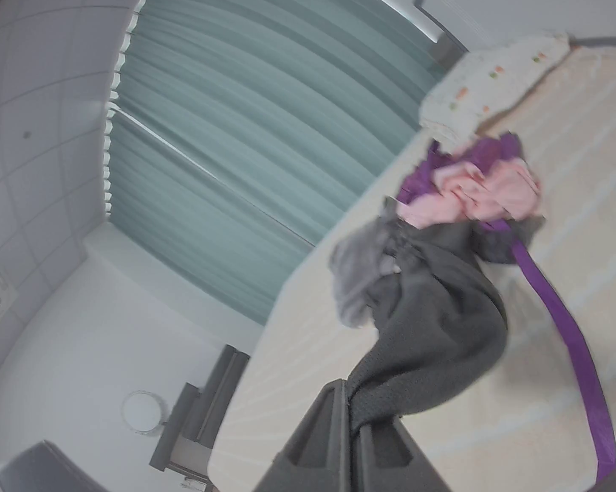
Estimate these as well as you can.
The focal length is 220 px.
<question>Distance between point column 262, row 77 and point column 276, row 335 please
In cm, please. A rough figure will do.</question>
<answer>My estimate is 160 cm.</answer>
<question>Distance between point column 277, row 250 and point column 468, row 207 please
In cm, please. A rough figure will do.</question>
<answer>My estimate is 189 cm.</answer>
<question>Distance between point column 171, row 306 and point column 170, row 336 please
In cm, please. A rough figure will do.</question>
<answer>My estimate is 39 cm.</answer>
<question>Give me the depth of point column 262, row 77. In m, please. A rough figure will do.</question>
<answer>Approximately 1.30 m.</answer>
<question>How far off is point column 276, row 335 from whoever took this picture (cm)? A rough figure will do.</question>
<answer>I'd estimate 105 cm.</answer>
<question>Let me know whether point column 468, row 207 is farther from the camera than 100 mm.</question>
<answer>Yes.</answer>
